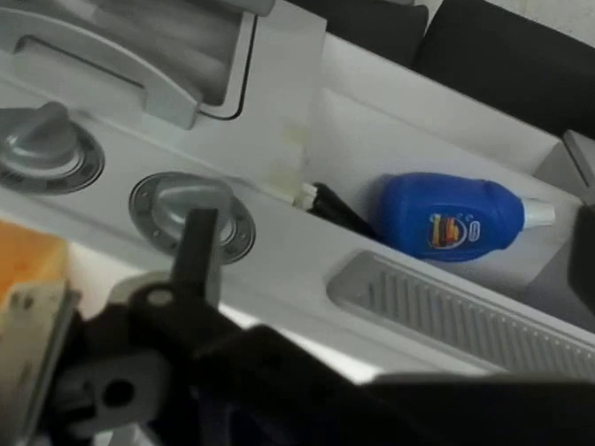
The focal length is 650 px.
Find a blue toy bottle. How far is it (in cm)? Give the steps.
Pixel: (447, 218)
Endpoints: (371, 208), (523, 229)
Apparent size = sqrt((523 - 371)**2 + (229 - 208)**2) = 153 px
True size ~ 11.6 cm
Depth = focal length * true size / apparent size = 650 * 11.6 / 153 = 49.3 cm
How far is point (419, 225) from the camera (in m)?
0.477
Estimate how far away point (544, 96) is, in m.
0.637
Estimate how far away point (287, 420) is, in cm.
7.9
